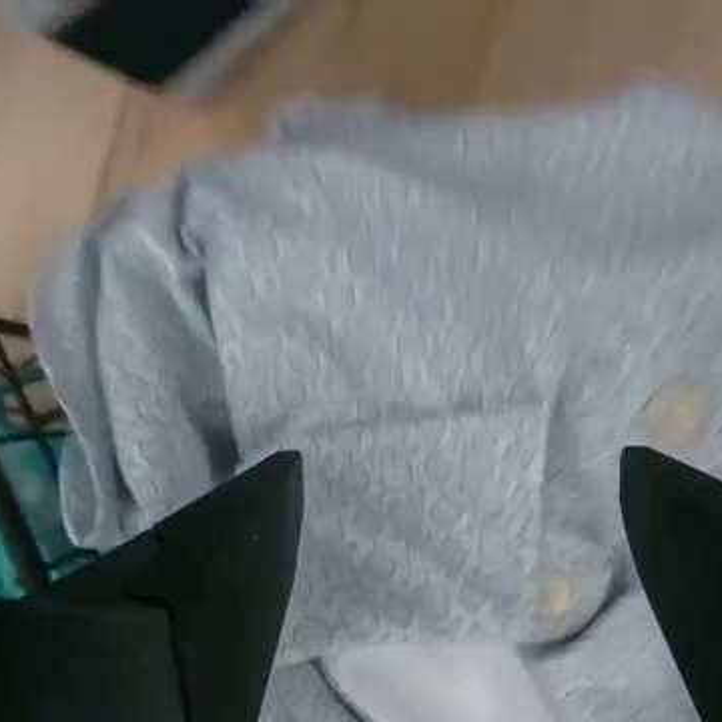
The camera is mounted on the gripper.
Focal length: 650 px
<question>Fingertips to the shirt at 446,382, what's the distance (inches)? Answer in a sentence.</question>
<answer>I'd put it at 1.7 inches.</answer>
